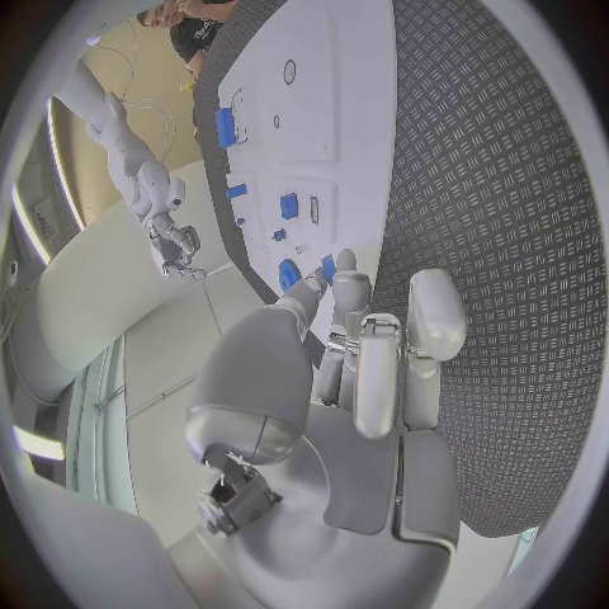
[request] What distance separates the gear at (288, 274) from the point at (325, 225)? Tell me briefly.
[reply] 11.3 cm
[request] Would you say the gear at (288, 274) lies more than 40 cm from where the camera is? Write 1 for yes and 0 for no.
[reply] 0
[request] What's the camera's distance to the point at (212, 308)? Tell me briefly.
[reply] Depth: 146.7 cm.
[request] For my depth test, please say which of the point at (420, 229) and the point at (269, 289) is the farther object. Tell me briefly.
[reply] The farther one is the point at (269, 289).
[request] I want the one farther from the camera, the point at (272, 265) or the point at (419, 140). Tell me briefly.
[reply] The farther one is the point at (272, 265).
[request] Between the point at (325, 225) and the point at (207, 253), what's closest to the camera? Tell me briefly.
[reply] The point at (325, 225) is closer to the camera.
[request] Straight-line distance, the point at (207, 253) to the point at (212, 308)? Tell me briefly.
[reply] Roughly 49.8 cm in a straight line.
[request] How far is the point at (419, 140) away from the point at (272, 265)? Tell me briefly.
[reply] It's about 31.4 cm.
